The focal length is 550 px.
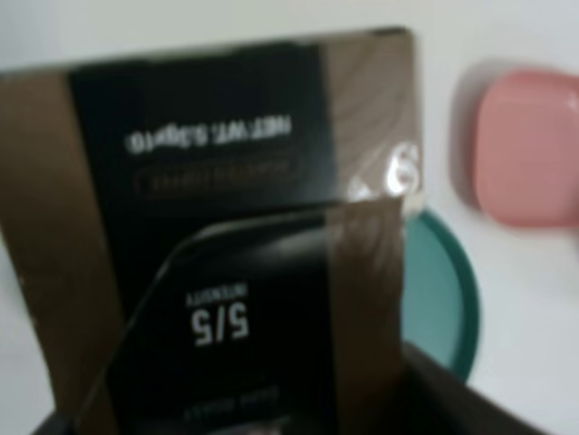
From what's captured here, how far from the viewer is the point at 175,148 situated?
7.6 centimetres

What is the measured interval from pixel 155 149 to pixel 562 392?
0.449 metres

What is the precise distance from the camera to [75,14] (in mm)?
350

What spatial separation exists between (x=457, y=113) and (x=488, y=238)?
0.315 ft

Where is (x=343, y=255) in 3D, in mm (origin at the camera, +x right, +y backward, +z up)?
(9, -85, -6)

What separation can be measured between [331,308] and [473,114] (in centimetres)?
35.9

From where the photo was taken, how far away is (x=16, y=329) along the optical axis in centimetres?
34.5

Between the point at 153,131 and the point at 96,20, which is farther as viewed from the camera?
the point at 96,20

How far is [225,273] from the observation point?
82mm

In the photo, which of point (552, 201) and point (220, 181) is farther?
point (552, 201)

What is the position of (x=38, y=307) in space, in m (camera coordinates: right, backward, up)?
(-0.036, -0.080, -0.013)

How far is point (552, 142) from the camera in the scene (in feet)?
1.385

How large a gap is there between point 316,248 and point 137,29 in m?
0.317

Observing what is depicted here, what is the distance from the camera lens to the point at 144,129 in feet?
0.245

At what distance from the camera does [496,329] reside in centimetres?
41.7

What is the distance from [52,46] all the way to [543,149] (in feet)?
1.157

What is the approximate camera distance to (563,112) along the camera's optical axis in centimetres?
42.4

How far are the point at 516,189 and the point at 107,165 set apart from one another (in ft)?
1.291

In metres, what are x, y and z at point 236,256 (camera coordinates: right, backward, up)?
(-0.008, -0.081, -0.006)

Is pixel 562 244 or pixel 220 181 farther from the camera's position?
pixel 562 244

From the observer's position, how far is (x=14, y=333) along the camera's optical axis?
0.345m
